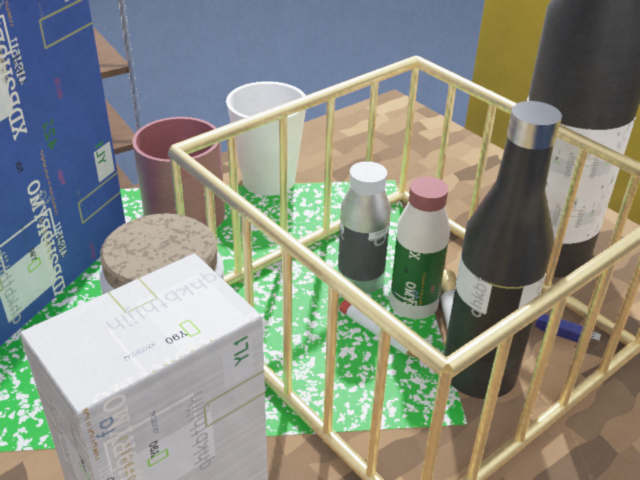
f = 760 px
Input: Determine whether the cup @ x=265, y=138 is positioned farther from the camera than the bottle @ x=364, y=227.
Output: Yep.
Input: Which is more close to camera, the spot at pixel x=476, y=473 or the spot at pixel x=100, y=198? Answer in a sentence.
Output: Of the spot at pixel x=100, y=198 and the spot at pixel x=476, y=473, the one nearer the lens is the spot at pixel x=476, y=473.
Input: Give the 3D distance separating the cup @ x=265, y=138 and the bottle @ x=364, y=227. Report lengths in inches. Answer in a sentence.
Output: The direct distance between the cup @ x=265, y=138 and the bottle @ x=364, y=227 works out to 6.6 inches.
Input: Report the depth value at the spot at pixel x=377, y=381. Report lengths in inches. Answer in a sentence.
Output: Measured from the camera, the spot at pixel x=377, y=381 is 18.0 inches away.
Input: How much distance separates the camera from the spot at pixel x=471, y=289 (inches)? Use a full sentence.
Output: The distance from the camera to the spot at pixel x=471, y=289 comes out to 21.0 inches.
Input: Where along the depth axis is the spot at pixel x=24, y=35, counting from the camera (inches)? Answer in a sentence.
Output: Measured from the camera, the spot at pixel x=24, y=35 is 21.5 inches away.
Input: Looking at this photo, what's the depth of the spot at pixel x=191, y=206 (inches)? Answer in a sentence.
Output: The camera sees the spot at pixel x=191, y=206 at a depth of 28.1 inches.
